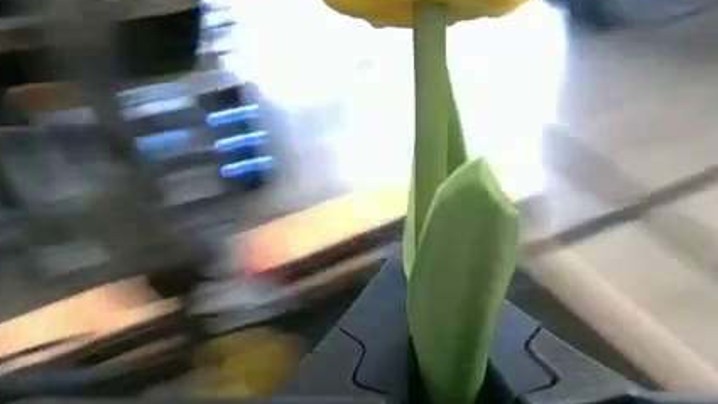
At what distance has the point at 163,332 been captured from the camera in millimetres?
629

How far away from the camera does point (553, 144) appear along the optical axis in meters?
2.402

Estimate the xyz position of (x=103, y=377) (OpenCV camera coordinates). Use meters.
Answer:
(-0.265, 0.182, 0.580)

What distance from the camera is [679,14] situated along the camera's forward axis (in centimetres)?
328.2

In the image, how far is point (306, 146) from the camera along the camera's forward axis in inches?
105.15

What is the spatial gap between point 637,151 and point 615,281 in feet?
2.696

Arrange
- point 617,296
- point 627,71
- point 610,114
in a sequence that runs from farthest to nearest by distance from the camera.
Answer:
1. point 627,71
2. point 610,114
3. point 617,296

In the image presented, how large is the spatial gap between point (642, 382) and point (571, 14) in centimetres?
340.5

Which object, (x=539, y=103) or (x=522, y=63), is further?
(x=522, y=63)

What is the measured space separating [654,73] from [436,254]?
10.615 ft

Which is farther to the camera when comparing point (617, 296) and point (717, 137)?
point (717, 137)

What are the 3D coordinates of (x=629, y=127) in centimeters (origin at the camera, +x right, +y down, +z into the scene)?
(122.6, -33.7, 243.5)

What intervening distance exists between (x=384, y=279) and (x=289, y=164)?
2.490m

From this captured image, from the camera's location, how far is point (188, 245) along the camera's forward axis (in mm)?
539

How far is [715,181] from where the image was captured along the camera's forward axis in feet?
6.697

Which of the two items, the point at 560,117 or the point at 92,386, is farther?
the point at 560,117

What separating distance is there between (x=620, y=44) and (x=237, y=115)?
2304 millimetres

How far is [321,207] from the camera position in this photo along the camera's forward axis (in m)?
0.802

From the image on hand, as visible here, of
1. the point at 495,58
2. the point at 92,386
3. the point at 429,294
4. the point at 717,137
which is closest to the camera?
the point at 429,294

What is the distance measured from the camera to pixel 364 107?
9.567 feet

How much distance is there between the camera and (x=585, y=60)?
3073 millimetres

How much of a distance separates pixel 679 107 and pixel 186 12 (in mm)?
2804

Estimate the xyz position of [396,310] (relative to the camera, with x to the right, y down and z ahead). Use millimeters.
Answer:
(5, 16, 81)
